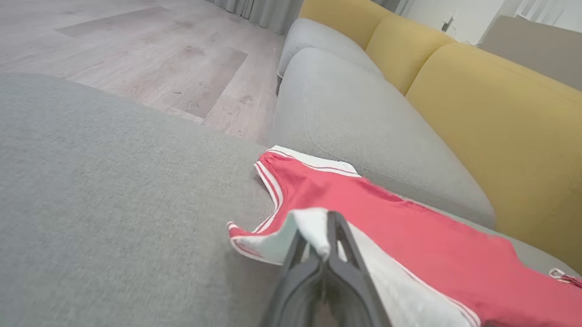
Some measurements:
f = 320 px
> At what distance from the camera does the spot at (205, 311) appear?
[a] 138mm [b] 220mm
[b] 220mm
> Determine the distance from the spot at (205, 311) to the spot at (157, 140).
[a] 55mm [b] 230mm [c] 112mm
[b] 230mm
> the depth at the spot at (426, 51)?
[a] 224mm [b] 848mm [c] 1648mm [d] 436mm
[c] 1648mm
